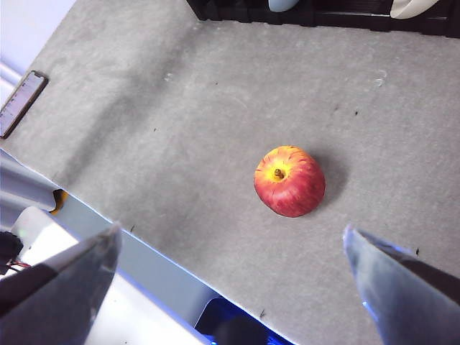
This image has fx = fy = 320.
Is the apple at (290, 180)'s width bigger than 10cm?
No
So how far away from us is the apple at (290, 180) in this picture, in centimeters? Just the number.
31.6
